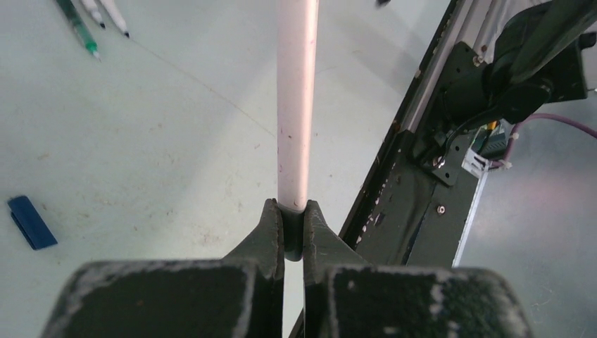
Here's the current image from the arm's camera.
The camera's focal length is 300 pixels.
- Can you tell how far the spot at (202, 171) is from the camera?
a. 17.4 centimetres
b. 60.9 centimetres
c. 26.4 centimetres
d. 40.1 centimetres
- c
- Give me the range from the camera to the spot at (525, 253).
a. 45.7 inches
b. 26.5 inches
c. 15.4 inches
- c
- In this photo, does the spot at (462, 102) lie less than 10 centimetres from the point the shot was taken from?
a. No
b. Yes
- a
